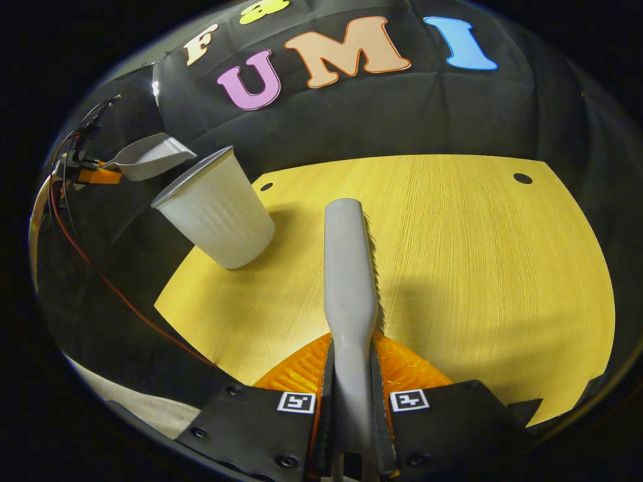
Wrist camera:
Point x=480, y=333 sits 19.6cm from the camera.
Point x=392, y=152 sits 65.1cm from the camera.
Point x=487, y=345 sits 18.0cm from the camera.
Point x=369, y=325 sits 10.9cm from the camera.
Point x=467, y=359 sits 18.0cm from the camera.
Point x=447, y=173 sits 46.9cm from the camera.
